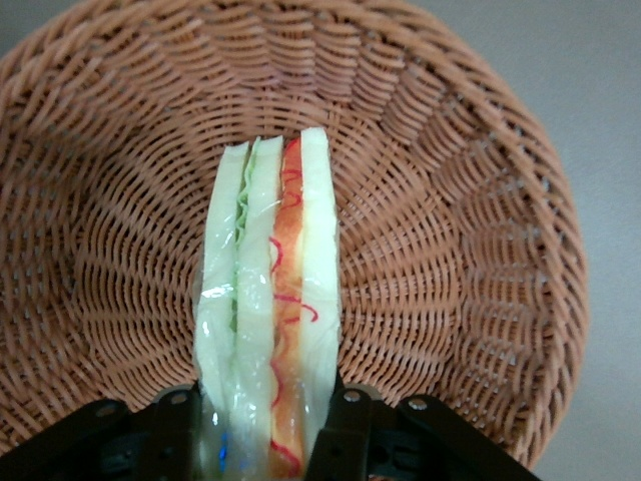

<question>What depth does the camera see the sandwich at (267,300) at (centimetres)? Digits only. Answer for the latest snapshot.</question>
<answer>12.6</answer>
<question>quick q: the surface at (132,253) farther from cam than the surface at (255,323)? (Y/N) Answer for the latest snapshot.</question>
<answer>Y.</answer>
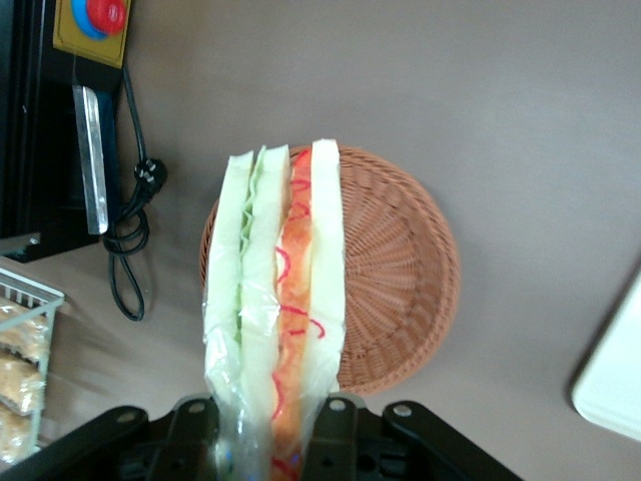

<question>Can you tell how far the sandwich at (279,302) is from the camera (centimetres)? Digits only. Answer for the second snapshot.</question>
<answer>12.1</answer>
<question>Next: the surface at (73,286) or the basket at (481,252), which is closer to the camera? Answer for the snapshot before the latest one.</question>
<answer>basket at (481,252)</answer>
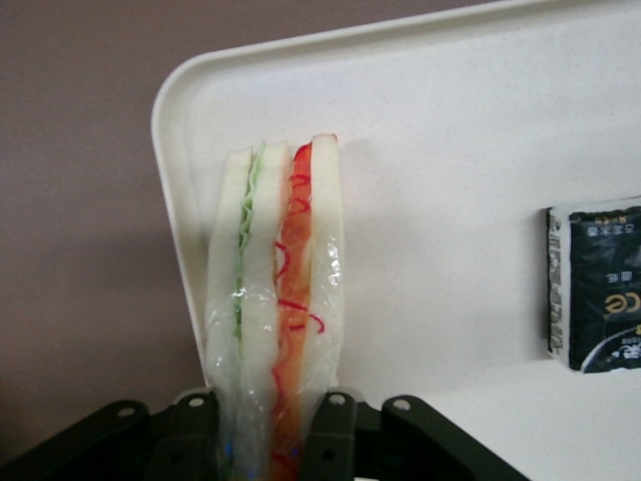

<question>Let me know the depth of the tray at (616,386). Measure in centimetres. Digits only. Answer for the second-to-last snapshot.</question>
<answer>44.7</answer>
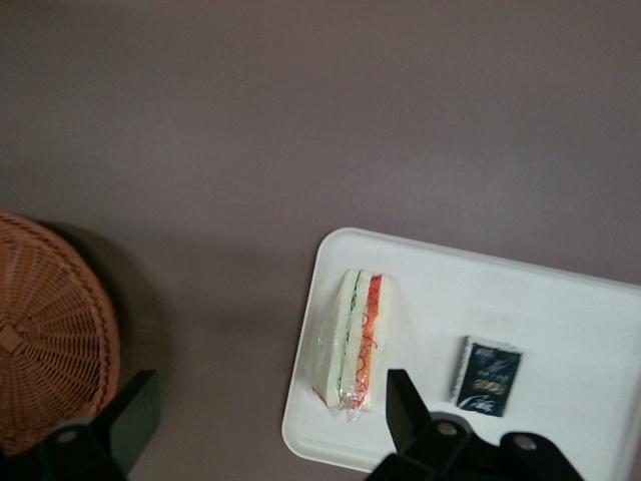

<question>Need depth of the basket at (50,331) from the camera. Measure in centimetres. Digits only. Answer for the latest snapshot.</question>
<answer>43.3</answer>
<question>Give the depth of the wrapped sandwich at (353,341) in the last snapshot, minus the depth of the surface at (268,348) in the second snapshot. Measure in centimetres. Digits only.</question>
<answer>27.4</answer>
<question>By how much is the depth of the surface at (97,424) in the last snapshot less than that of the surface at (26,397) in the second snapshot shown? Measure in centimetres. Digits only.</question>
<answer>46.5</answer>
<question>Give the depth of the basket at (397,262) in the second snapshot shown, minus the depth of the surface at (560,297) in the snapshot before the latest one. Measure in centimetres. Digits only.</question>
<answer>26.7</answer>
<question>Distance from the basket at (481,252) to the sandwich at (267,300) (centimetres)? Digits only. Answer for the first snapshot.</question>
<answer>11.5</answer>
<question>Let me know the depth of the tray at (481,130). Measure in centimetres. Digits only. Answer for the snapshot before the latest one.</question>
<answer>18.2</answer>
